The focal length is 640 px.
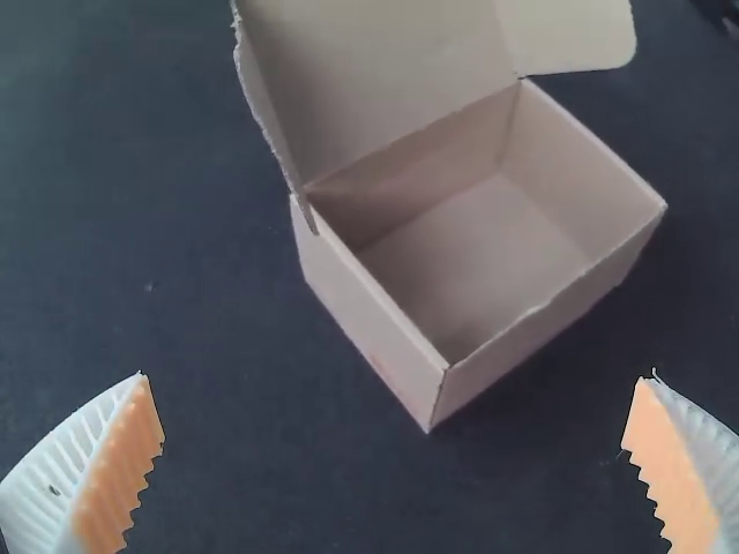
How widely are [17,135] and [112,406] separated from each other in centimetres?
50.0

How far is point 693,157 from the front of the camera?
1.621 feet

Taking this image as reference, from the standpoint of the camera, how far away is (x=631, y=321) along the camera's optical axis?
40.7cm

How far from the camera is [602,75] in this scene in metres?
0.54

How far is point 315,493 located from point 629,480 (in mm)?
188

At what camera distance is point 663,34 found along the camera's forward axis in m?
0.59

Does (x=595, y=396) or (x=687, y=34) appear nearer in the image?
(x=595, y=396)

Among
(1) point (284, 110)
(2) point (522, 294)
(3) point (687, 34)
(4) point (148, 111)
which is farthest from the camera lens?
(3) point (687, 34)

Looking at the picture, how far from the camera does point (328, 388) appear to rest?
0.37 m

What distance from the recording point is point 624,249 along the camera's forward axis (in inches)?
13.66

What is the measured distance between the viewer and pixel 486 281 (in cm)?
41.4

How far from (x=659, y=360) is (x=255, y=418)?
0.26 m

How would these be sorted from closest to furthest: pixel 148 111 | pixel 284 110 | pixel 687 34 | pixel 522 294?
pixel 284 110 < pixel 522 294 < pixel 148 111 < pixel 687 34

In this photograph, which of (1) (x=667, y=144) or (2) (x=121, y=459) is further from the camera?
(1) (x=667, y=144)

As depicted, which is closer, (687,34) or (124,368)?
(124,368)

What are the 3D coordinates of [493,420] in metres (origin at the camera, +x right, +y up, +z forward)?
(0.056, -0.078, 0.368)

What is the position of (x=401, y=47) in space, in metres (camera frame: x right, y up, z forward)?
(0.002, 0.130, 0.324)

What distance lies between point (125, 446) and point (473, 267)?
1.086 feet

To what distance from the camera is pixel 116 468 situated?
10.2 cm

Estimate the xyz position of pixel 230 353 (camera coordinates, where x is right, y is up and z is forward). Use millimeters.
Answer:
(-103, -40, 381)

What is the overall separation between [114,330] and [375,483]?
0.645 feet

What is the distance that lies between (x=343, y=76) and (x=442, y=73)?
6.5 cm

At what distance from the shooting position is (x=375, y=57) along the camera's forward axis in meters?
0.32
